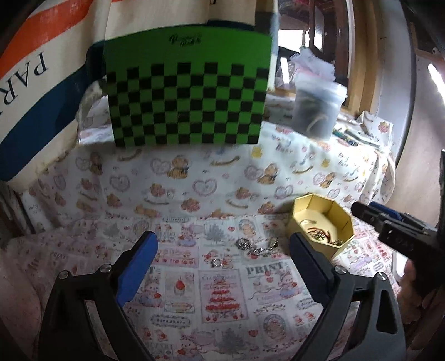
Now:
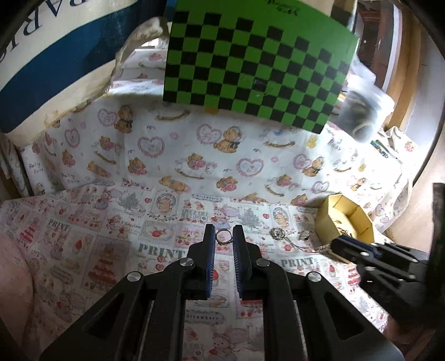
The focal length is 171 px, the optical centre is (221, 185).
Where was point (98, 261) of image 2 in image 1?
hidden
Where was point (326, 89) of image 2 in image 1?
[249, 100]
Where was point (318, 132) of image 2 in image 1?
[256, 142]
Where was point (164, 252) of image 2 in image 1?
hidden
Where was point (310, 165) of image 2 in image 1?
[264, 174]
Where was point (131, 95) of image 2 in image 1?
[96, 143]
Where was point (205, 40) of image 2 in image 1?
[132, 92]
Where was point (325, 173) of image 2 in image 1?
[284, 178]
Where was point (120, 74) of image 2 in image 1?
[90, 122]
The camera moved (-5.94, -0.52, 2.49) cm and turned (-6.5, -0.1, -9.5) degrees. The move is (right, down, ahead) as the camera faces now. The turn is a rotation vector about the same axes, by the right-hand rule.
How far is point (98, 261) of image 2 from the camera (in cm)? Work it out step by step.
Match in image 1: hidden, so can't triangulate
Depth by eye ≈ 14.3 cm
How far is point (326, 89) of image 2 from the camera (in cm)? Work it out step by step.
Match in image 1: (249, 100)
Lens distortion: too large to triangulate
Depth by eye ≈ 12.5 cm
